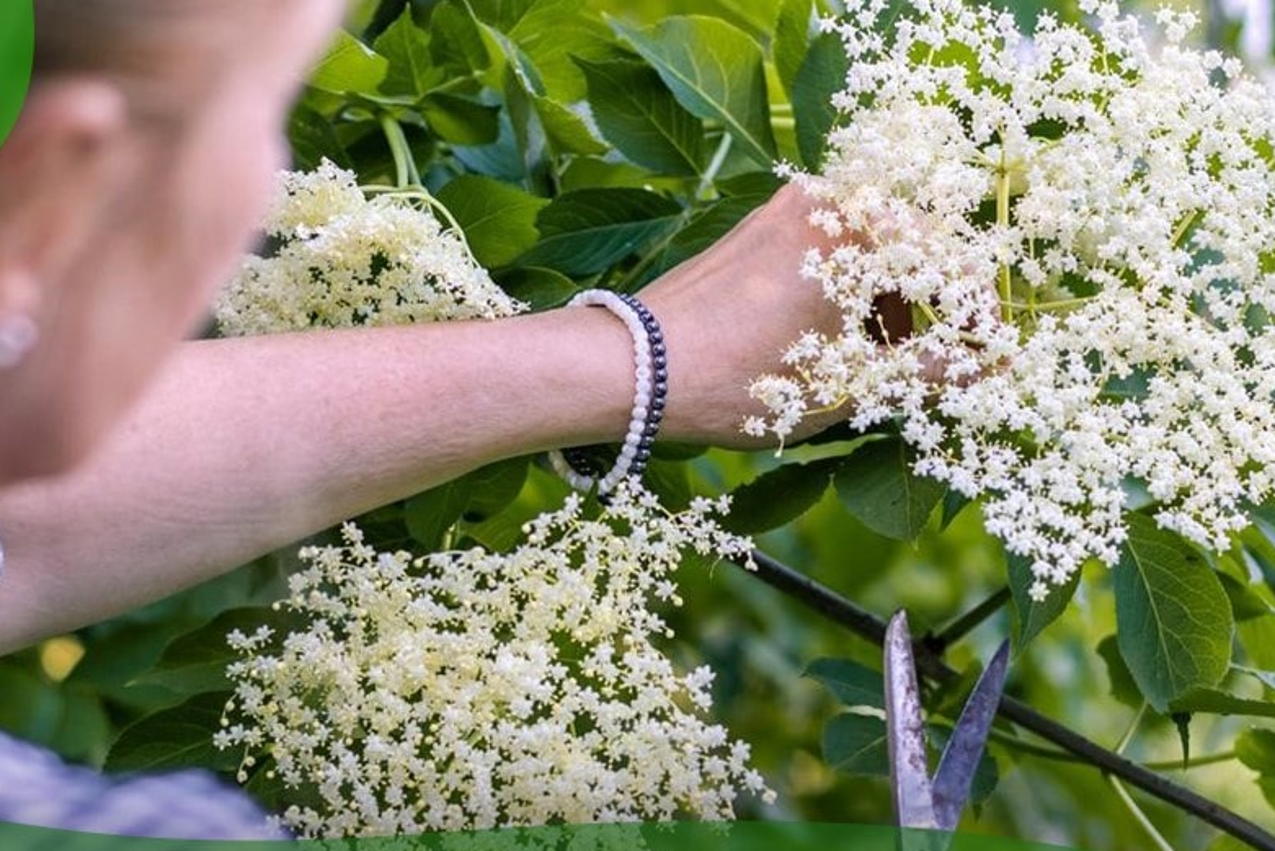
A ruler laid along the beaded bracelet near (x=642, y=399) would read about 7 cm.
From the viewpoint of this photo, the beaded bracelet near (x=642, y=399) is 95 cm away.
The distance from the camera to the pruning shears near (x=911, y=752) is 89 cm.
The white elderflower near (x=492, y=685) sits 88 cm from the camera.
